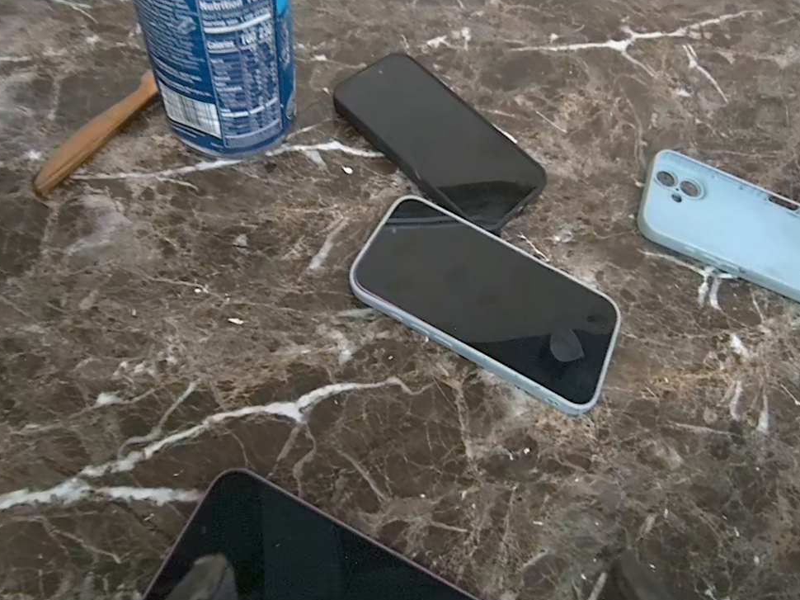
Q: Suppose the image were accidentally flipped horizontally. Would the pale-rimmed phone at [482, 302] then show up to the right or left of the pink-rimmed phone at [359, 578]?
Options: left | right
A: left
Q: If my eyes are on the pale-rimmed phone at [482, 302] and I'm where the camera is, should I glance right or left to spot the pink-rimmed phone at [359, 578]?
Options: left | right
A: left
